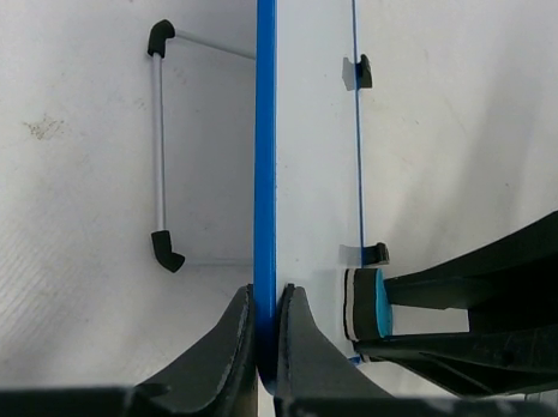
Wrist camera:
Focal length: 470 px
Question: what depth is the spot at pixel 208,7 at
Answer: 13.5 inches.

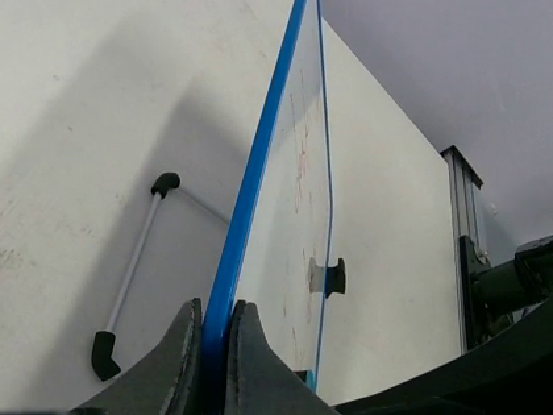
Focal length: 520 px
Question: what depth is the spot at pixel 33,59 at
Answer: 13.0 inches.

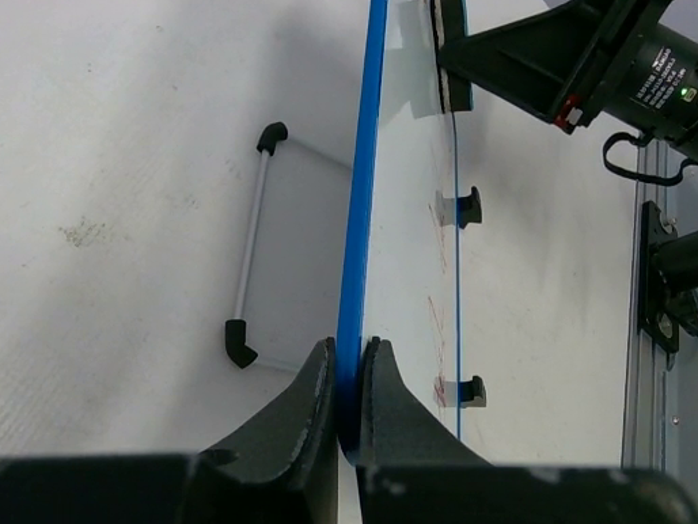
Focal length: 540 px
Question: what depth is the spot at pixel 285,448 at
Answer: 3.1 inches.

